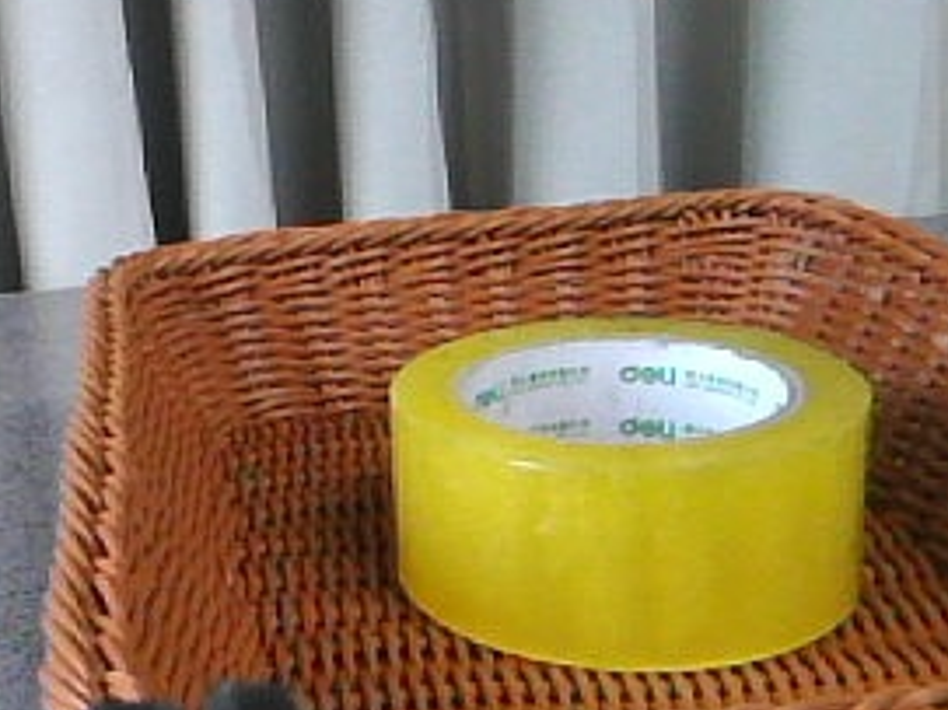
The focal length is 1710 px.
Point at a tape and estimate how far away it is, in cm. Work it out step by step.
Location: (627, 494)
Edges: (397, 494), (862, 494)
Span in pixels = 862 − 397 = 465 px
Real span ≈ 10.6 cm
Distance from the camera = focal length × real span / span in pixels = 1710 × 10.6 / 465 = 39.0 cm
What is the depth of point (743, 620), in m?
0.382
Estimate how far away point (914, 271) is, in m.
0.481
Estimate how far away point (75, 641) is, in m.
0.294
